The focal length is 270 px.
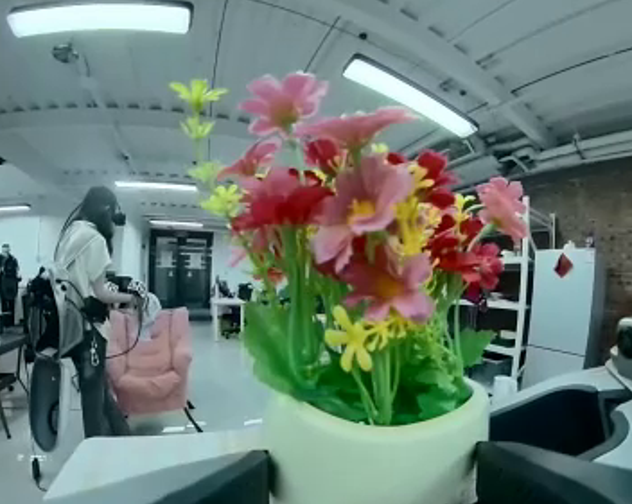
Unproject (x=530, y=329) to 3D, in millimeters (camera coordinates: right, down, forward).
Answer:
(1769, 569, 1742)

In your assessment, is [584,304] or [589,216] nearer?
[584,304]

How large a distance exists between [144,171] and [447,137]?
174.24 inches

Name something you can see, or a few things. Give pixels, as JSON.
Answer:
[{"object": "potted flower", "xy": [361, 467]}]

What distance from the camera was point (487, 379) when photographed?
1.952 meters

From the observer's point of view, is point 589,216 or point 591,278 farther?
point 589,216

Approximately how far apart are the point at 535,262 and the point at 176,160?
4.649m

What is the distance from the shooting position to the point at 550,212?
2.202m

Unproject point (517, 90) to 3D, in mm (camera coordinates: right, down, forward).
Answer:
(1593, -1482, 1833)

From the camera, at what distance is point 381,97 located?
2.438 m

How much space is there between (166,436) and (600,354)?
118.04 inches

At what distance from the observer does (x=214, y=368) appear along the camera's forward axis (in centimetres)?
318.4

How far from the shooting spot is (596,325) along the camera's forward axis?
138.8 cm

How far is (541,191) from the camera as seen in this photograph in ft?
7.593

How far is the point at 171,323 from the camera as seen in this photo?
2.065 m

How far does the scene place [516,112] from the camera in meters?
1.886

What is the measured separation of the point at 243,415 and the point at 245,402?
268mm

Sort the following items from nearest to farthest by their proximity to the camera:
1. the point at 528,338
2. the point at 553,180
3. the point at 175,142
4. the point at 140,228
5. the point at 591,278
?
the point at 591,278
the point at 528,338
the point at 553,180
the point at 175,142
the point at 140,228
